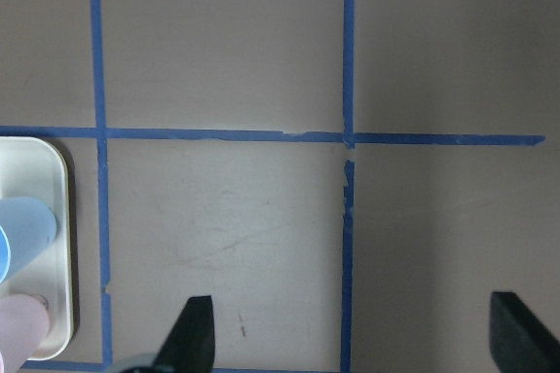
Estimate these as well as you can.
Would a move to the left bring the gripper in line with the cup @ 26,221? Yes
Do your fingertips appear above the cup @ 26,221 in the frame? No
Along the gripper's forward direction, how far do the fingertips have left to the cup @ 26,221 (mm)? 235 mm
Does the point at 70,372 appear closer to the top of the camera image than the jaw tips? No
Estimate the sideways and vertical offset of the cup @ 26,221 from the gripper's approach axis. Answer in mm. Left by 270 mm, down by 41 mm
